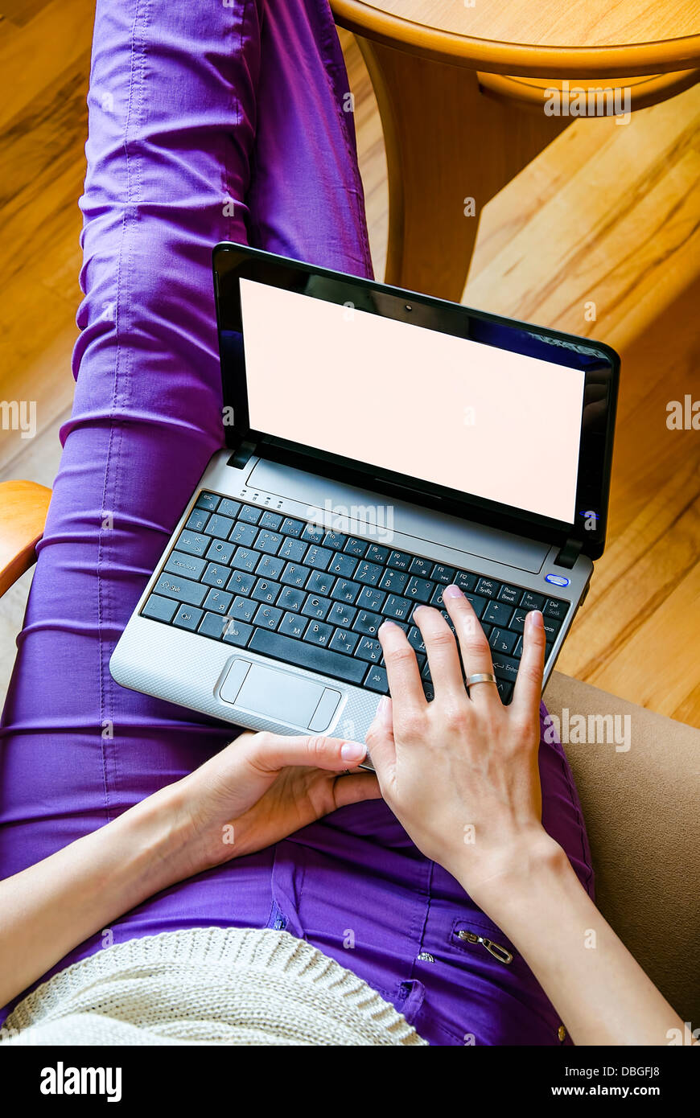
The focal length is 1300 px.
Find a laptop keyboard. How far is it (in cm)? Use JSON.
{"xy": [326, 596], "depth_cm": 83.7}
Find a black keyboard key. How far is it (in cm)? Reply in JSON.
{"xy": [307, 655], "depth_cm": 82.3}
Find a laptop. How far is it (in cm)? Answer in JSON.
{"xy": [369, 498], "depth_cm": 86.2}
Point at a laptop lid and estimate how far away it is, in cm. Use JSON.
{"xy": [418, 397], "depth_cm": 80.9}
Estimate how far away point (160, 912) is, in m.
0.782
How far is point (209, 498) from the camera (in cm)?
86.0
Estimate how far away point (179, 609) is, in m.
0.834
